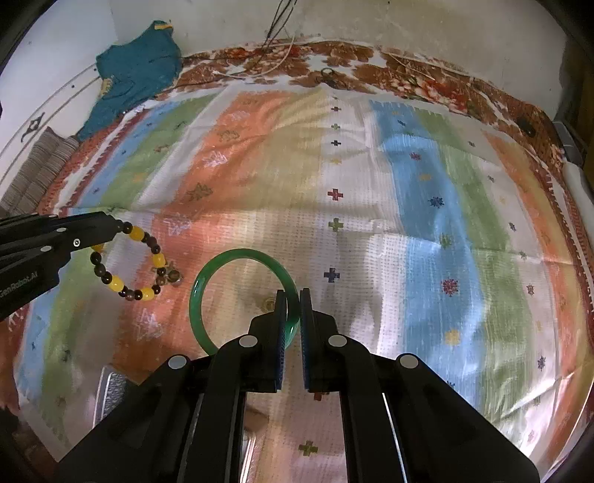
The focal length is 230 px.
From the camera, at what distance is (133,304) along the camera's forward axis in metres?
0.211

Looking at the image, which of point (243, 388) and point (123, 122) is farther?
point (123, 122)

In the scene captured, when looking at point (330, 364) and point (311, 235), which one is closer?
point (330, 364)

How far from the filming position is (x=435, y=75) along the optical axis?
1.622 feet

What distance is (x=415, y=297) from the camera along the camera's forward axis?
21.3 cm

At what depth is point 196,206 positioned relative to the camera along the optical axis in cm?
28.4

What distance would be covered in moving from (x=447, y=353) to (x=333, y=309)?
0.446ft

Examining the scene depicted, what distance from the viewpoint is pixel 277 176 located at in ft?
0.999

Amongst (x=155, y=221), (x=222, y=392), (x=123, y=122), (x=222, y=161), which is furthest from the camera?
(x=123, y=122)

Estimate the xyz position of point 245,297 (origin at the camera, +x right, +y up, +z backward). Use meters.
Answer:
(-0.052, -0.055, -0.226)

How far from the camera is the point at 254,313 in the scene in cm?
21.8

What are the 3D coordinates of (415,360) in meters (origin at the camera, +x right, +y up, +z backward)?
(0.042, -0.041, -0.065)

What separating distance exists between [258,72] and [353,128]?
0.404m

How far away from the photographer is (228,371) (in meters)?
0.063

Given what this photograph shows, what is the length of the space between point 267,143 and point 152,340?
32.8 cm

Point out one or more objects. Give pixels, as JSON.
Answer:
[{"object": "green bangle", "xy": [237, 293]}]

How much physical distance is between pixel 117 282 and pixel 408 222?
0.300 m

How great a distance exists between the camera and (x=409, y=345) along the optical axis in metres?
0.190
